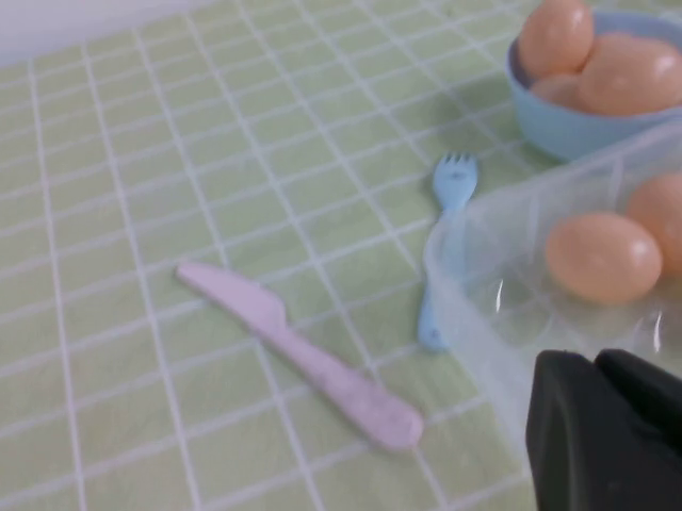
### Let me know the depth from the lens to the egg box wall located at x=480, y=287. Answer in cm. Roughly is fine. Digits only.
34

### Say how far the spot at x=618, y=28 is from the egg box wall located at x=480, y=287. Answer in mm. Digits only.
213

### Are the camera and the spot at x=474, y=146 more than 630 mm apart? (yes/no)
No

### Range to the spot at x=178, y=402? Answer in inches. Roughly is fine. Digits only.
13

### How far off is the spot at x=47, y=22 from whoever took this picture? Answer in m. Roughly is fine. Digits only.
0.60

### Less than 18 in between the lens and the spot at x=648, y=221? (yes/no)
Yes

